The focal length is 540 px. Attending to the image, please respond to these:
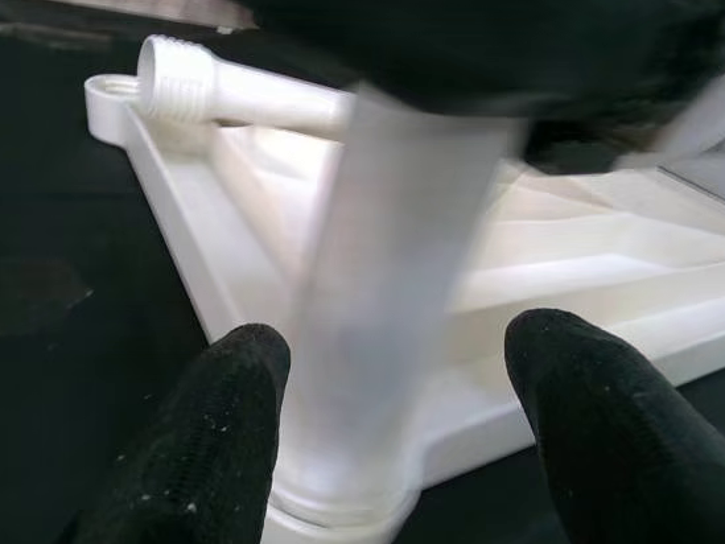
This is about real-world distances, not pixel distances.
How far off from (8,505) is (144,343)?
7.5 cm

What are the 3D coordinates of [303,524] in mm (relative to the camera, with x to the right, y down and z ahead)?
(-16, 66, 137)

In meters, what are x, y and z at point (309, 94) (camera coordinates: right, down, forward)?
(-0.033, -0.110, 0.333)

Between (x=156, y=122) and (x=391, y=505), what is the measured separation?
0.850 feet

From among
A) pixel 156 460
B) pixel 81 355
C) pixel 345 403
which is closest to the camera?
pixel 156 460

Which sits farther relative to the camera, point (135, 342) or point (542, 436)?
point (135, 342)

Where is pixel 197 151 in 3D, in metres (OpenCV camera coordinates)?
(-0.102, -0.074, 0.327)

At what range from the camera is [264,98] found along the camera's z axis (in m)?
0.321

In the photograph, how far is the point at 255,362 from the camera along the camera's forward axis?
0.271 ft

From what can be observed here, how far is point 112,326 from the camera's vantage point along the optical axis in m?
0.220

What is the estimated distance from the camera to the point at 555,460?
78 mm

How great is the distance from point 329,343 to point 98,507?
0.225 feet

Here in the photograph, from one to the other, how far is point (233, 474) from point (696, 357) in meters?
0.288

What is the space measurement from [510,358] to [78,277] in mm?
209

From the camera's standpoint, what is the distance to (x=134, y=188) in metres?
0.310

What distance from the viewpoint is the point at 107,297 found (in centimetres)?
23.3

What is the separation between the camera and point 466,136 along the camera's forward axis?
3.73 inches

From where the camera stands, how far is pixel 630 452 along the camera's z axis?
6.3 cm

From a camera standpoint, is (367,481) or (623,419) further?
(367,481)

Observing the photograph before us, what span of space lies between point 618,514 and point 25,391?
7.60 inches

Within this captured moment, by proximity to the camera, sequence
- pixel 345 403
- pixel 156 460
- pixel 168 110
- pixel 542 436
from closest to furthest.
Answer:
1. pixel 156 460
2. pixel 542 436
3. pixel 345 403
4. pixel 168 110

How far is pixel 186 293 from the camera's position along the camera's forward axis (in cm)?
24.2

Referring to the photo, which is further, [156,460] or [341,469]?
[341,469]
